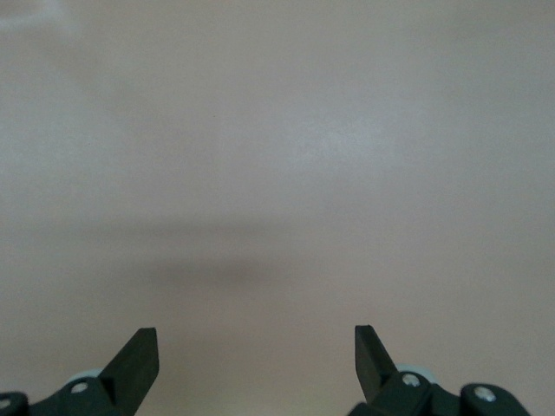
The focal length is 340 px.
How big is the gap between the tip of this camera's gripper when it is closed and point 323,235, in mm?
491

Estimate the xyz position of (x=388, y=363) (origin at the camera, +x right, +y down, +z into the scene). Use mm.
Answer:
(38, 54, 117)

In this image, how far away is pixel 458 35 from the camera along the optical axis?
596mm

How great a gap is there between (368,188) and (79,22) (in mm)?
622

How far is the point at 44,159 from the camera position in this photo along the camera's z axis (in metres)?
0.65

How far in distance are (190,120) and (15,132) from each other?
345 millimetres

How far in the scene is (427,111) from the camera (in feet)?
2.01

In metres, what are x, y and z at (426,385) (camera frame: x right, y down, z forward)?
(0.045, 0.054, 0.103)

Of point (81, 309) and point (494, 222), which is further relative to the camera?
point (81, 309)

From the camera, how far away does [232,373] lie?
68.0 cm

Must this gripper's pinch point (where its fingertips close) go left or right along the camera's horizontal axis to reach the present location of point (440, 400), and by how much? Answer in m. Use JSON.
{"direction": "right", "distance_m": 0.060}

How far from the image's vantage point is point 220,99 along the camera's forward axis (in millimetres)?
624

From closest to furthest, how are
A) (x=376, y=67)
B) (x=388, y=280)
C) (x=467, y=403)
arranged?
(x=467, y=403) → (x=376, y=67) → (x=388, y=280)

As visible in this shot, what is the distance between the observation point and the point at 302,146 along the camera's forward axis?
0.63m

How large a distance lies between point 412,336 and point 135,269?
1.852 feet

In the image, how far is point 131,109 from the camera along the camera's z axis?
632 mm

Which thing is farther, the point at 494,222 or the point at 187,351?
the point at 187,351

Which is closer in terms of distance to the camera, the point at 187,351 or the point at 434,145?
the point at 434,145

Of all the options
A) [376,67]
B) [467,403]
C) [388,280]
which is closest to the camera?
[467,403]

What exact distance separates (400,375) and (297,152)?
1.797 feet

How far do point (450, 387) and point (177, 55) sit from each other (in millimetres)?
839

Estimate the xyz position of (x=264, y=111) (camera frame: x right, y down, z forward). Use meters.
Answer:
(-0.029, -0.182, 0.624)

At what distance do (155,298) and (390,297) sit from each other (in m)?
0.47

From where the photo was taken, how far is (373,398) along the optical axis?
0.296 ft

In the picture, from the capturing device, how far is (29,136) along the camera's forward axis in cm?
64.3

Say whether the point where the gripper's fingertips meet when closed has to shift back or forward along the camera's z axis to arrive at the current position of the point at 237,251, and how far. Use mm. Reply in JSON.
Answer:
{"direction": "forward", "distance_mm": 491}

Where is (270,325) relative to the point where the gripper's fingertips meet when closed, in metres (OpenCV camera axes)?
(-0.006, 0.171, 0.503)
